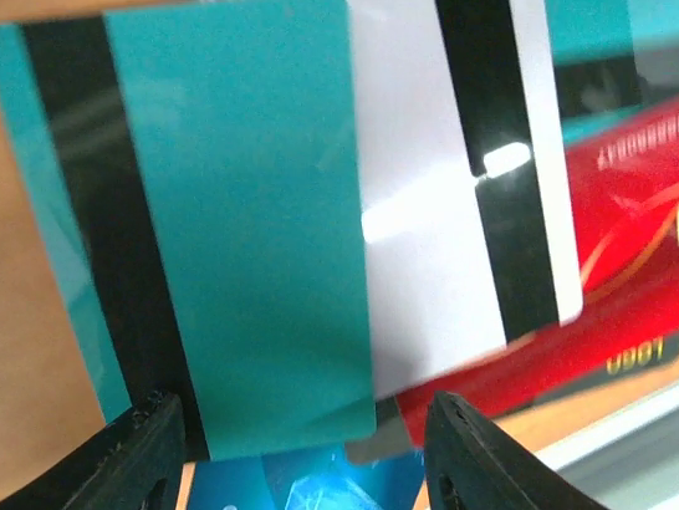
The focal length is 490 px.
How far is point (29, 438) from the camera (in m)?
0.093
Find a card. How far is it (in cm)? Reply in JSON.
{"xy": [184, 144], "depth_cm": 7.8}
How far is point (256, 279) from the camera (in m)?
0.088
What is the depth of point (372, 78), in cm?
8.0
